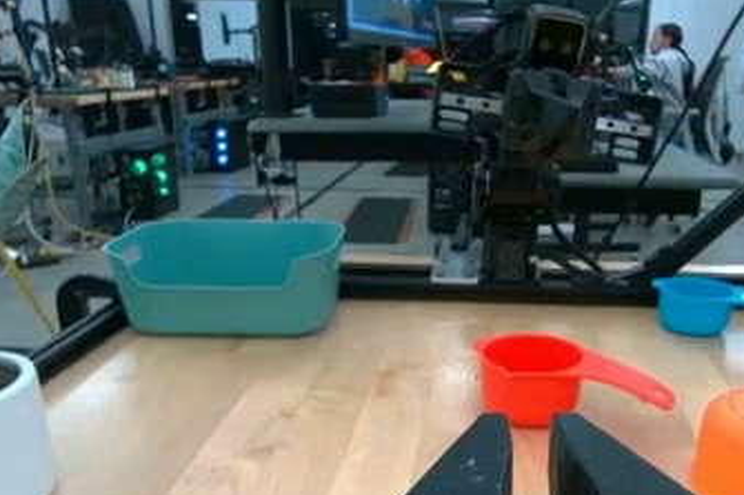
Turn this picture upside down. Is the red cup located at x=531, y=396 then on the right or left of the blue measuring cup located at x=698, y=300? right
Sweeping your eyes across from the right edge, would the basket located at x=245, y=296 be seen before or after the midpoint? after
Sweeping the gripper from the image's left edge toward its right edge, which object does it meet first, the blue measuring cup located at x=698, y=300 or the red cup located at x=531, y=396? the red cup
